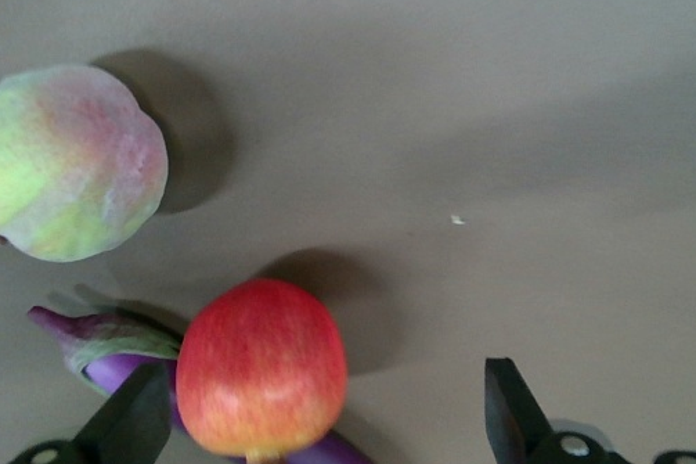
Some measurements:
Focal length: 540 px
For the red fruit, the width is 3 inches.
